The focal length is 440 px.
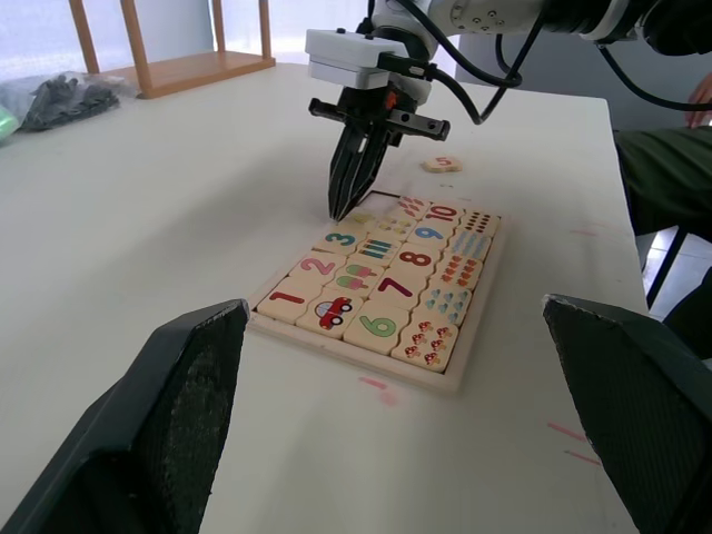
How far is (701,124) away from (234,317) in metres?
1.261

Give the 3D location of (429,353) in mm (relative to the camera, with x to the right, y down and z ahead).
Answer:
(38, 44, 225)

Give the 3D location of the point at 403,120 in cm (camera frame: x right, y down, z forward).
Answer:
(3.4, -10.6, 31.6)

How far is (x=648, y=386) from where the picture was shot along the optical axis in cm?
6.7

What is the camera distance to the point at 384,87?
0.986 feet

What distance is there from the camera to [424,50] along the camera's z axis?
31.7 cm

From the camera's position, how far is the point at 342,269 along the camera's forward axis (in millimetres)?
285

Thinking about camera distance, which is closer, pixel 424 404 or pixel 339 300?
pixel 424 404

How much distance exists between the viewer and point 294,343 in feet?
0.755

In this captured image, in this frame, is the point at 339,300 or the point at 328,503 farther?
the point at 339,300

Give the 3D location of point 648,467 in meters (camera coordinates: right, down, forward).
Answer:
(0.045, 0.031, 0.067)

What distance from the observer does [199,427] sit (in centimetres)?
7.1

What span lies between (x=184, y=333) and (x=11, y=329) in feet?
0.735

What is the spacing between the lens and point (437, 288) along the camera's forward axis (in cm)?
27.0

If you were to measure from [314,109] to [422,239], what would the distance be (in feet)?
0.426

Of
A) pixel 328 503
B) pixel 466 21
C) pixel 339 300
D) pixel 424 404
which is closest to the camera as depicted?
pixel 328 503

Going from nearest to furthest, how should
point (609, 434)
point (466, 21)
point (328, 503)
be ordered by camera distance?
point (609, 434), point (328, 503), point (466, 21)

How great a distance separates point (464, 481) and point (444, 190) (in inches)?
10.92

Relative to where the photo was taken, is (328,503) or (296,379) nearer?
(328,503)

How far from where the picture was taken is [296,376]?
0.212 meters

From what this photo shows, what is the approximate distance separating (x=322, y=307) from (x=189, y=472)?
18.5 cm

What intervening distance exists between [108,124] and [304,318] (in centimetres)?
45.0

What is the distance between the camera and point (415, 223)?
340 mm
